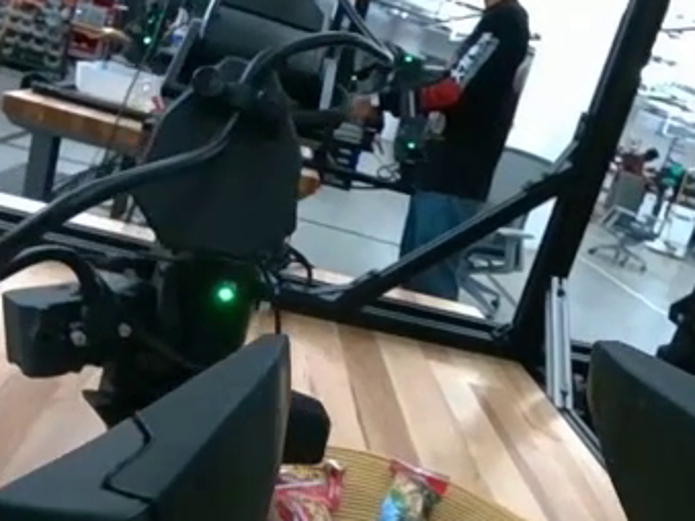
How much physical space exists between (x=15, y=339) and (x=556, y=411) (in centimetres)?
55.2

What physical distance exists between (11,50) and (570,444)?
4579 millimetres

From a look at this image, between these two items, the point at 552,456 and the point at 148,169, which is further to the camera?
the point at 552,456

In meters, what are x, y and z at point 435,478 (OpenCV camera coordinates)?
(0.063, 0.153, 0.463)

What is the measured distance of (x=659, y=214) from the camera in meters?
4.09

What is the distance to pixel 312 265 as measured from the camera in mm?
831

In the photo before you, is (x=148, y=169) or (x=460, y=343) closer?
(x=148, y=169)

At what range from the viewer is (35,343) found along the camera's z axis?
0.28m

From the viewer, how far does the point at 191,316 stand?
306mm

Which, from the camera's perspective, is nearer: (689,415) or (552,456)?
(689,415)

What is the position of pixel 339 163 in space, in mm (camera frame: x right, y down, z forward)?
(-23, -339, 2321)

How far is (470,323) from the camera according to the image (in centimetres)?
82.2

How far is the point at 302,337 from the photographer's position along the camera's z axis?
68.9cm

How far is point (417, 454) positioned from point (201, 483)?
478 mm

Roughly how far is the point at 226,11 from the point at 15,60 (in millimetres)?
4567

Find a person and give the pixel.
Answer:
[482, 70]

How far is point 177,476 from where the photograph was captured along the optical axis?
0.209ft

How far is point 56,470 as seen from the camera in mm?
65
